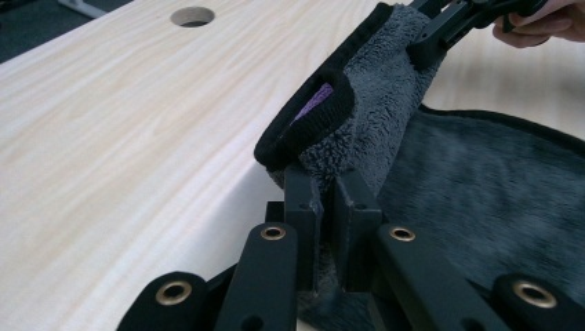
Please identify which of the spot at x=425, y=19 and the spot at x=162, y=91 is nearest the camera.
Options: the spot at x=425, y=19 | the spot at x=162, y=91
the spot at x=425, y=19
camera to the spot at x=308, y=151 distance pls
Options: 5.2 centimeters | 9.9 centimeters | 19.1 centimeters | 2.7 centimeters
9.9 centimeters
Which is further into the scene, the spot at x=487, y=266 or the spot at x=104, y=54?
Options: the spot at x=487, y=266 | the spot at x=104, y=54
the spot at x=104, y=54
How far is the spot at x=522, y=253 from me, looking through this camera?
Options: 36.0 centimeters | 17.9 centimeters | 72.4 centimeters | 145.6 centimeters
17.9 centimeters
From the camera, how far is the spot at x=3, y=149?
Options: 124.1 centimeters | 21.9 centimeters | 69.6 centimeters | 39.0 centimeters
21.9 centimeters
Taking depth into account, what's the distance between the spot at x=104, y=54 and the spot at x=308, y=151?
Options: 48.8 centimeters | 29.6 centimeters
29.6 centimeters
